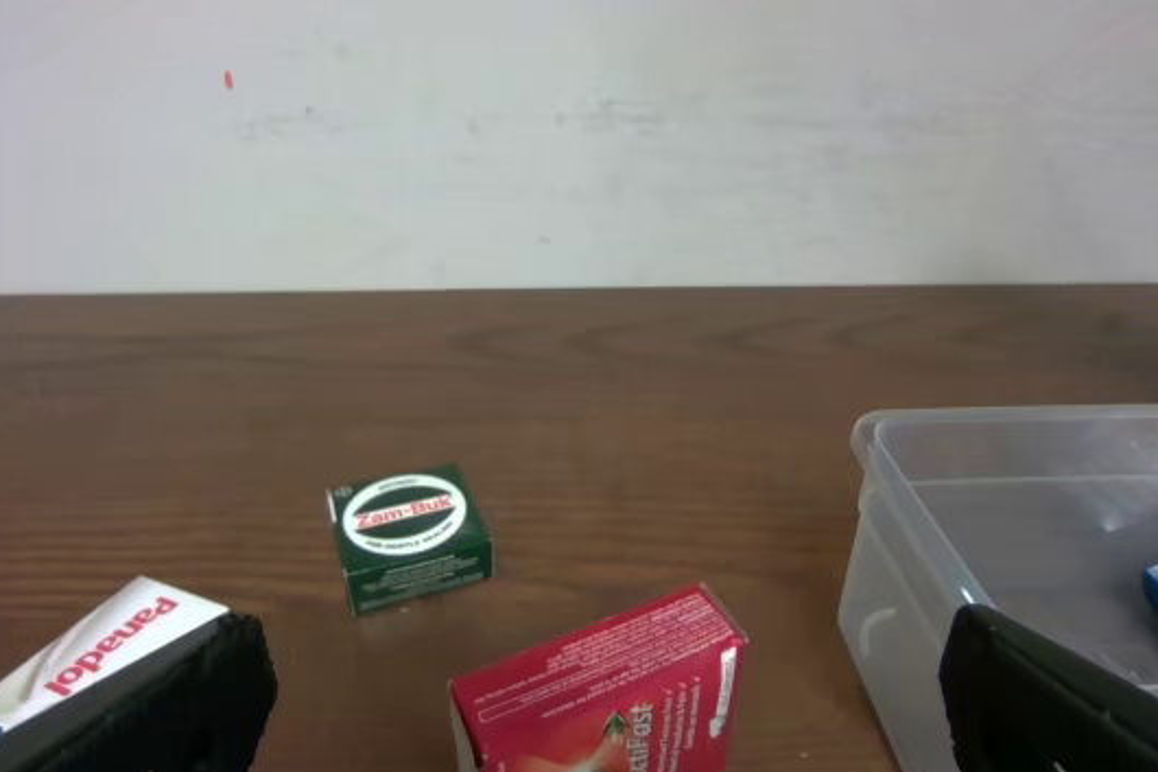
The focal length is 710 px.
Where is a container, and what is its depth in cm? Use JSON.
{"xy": [1030, 501], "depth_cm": 29.2}
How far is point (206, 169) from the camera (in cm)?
54.7
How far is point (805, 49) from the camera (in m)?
0.534
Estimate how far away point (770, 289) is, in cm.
62.8
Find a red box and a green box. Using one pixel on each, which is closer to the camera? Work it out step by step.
Red box: pixel (601, 711), depth ≈ 19.5 cm
Green box: pixel (414, 539), depth ≈ 31.4 cm
Depths: 19.5 < 31.4
Closer: red box
